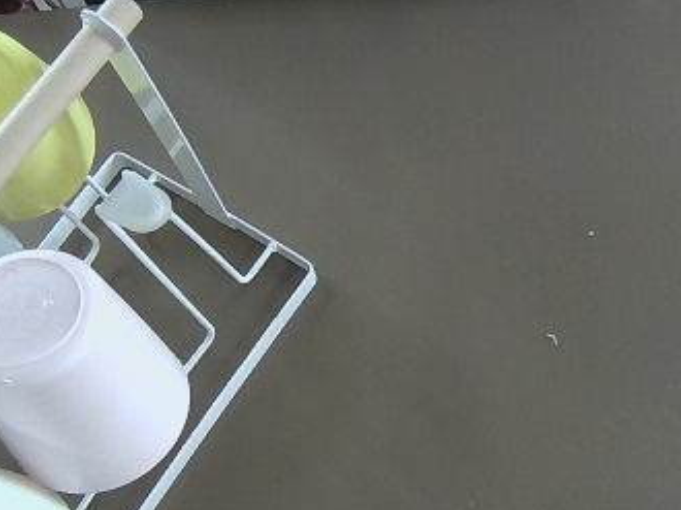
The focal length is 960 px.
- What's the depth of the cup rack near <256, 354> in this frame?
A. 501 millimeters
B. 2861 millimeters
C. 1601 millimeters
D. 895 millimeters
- A. 501 millimeters
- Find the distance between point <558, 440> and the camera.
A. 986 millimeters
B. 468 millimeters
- B. 468 millimeters
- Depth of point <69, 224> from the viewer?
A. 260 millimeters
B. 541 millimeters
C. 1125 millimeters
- B. 541 millimeters
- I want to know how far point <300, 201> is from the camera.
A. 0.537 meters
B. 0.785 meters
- A. 0.537 meters
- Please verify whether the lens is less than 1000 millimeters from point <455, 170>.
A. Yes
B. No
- A. Yes
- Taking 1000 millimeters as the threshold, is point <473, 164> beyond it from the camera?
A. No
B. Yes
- A. No
